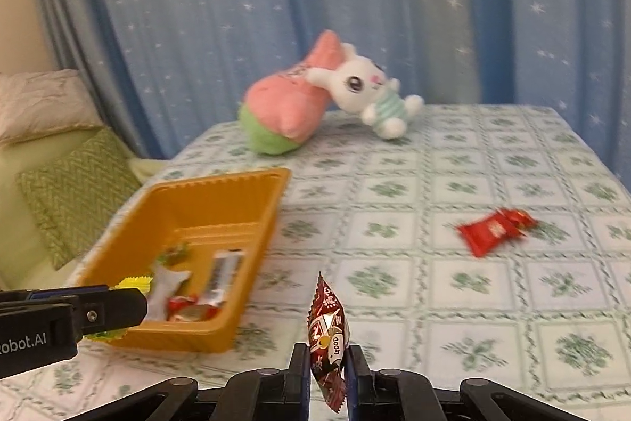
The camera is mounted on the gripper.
Longest visible extent of the red-brown snack packet seen at <326, 322>?
Answer: 4.5cm
Width across the red-brown snack packet seen at <326, 322>, please.
Answer: 1.4cm
Tell me how far into the scene the red snack seen at <485, 235> sits, measured from the camera.
Answer: 40.5cm
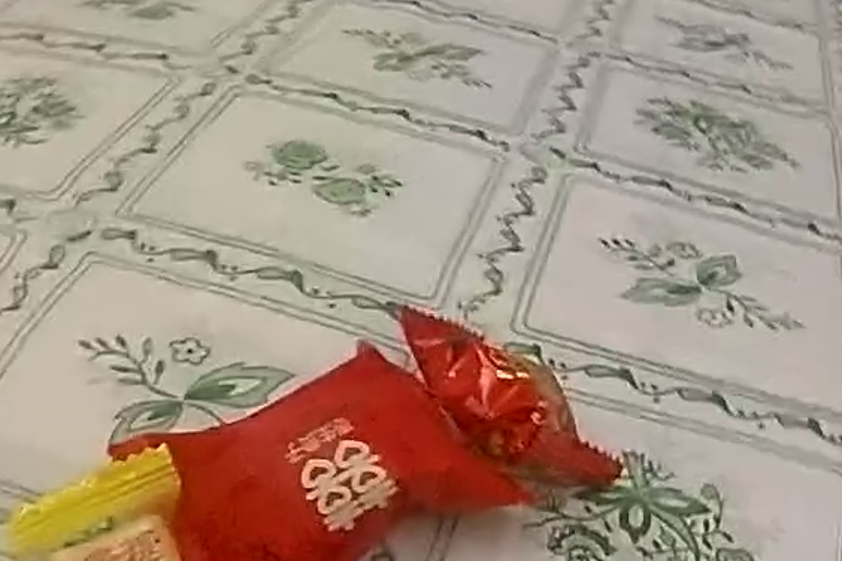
Longest visible extent of the red snack seen at <506, 397>?
Answer: 4.4cm
Tell me how far into the scene the red snack seen at <506, 397> sits, measured from the camera.
Answer: 21.0cm
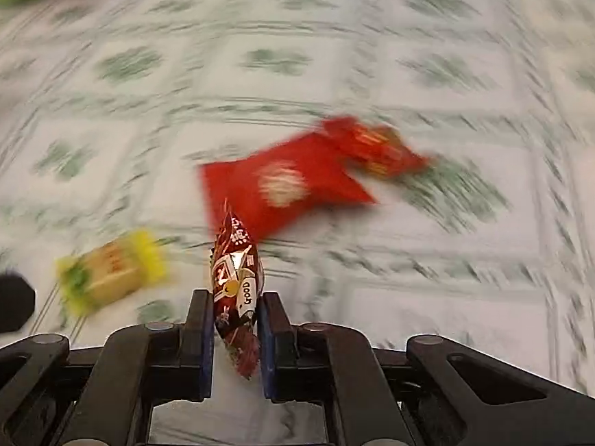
Tell me how far into the scene the red-brown snack packet seen at <234, 259> sits, measured from the camera.
Answer: 14.3cm
